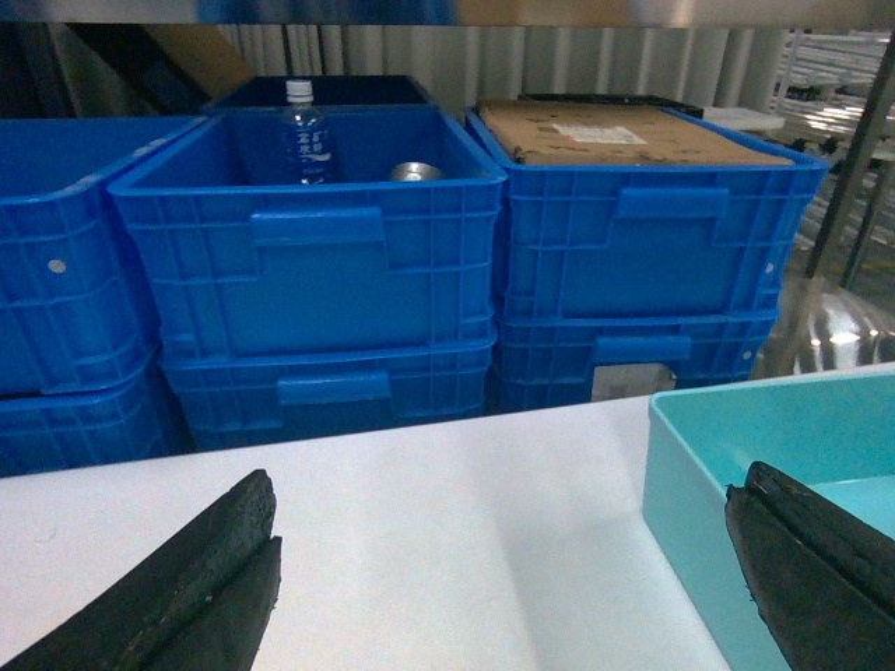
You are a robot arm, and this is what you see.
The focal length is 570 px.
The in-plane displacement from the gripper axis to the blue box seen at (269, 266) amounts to 16.7 cm to the left and 11.3 cm down.
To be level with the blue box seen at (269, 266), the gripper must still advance 37.3 cm.
